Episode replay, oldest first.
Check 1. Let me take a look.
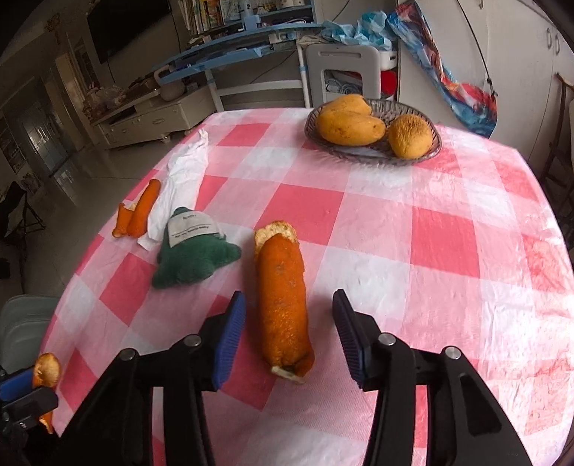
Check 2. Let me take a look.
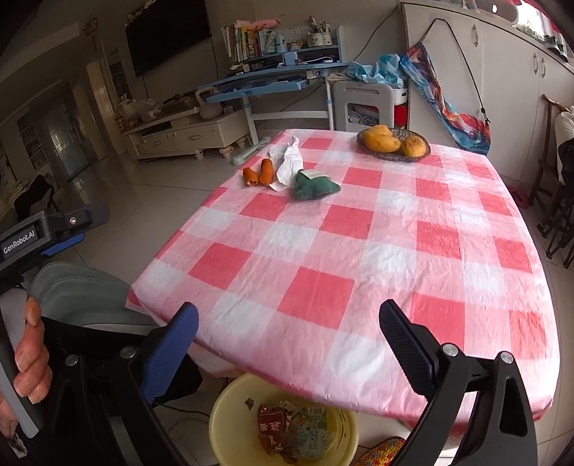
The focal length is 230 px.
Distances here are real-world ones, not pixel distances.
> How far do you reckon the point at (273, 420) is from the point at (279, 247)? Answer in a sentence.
The Euclidean distance from the point at (273, 420) to the point at (279, 247) measures 39.5 cm.
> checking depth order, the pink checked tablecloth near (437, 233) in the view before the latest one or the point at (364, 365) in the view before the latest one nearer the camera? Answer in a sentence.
Comparing how far the pink checked tablecloth near (437, 233) in the view before the latest one and the point at (364, 365) in the view before the latest one are from the camera, the nearer is the point at (364, 365) in the view before the latest one.
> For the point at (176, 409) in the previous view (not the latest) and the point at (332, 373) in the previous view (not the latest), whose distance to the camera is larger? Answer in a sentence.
Between the point at (176, 409) in the previous view (not the latest) and the point at (332, 373) in the previous view (not the latest), the one lying at greater depth is the point at (332, 373) in the previous view (not the latest).
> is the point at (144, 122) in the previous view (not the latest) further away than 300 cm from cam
No.
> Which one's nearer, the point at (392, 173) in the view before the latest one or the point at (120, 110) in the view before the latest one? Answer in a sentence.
Between the point at (392, 173) in the view before the latest one and the point at (120, 110) in the view before the latest one, the one closer to the camera is the point at (392, 173) in the view before the latest one.
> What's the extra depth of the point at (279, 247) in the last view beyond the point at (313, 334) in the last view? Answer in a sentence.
The point at (279, 247) in the last view is farther from the camera than the point at (313, 334) in the last view by 7.9 cm.
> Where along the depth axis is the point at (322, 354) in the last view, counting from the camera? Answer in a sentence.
The depth of the point at (322, 354) in the last view is 15.4 cm.
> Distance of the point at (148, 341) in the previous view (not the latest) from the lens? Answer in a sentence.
The photo places the point at (148, 341) in the previous view (not the latest) at a depth of 12.0 cm.
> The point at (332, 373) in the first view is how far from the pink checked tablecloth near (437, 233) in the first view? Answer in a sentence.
As the crow flies, the pink checked tablecloth near (437, 233) in the first view to the point at (332, 373) in the first view is 11.7 cm.
